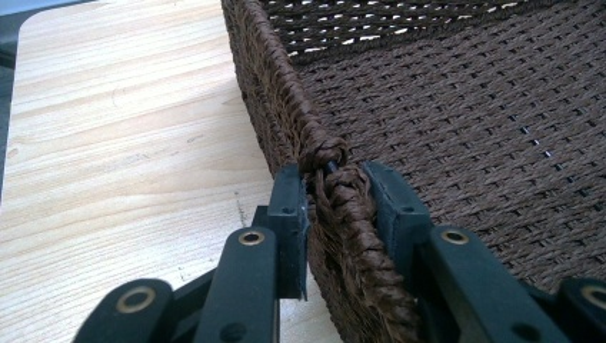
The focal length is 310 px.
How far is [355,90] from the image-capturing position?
0.790 ft

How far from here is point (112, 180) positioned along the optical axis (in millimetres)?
217

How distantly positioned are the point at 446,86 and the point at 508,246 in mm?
128

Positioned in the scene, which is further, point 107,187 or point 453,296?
point 107,187

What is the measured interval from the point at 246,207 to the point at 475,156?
16.0cm

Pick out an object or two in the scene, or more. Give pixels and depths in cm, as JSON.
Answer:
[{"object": "basket", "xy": [458, 122], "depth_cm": 22.7}]

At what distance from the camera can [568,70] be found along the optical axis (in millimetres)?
255

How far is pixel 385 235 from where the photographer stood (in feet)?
0.269

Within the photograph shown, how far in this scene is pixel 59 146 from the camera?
230 millimetres

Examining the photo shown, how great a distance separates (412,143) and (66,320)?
0.239 meters

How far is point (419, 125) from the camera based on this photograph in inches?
8.88

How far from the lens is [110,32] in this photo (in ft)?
0.960

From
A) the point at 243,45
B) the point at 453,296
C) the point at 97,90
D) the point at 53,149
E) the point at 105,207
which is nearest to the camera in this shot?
the point at 453,296

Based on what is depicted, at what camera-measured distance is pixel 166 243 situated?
0.640 feet

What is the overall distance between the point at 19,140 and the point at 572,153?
40.4 cm

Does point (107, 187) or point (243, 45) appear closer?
point (243, 45)

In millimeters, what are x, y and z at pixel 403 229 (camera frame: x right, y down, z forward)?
(25, 14, 77)

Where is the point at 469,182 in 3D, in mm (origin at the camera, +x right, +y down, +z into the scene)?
(109, 7, 203)
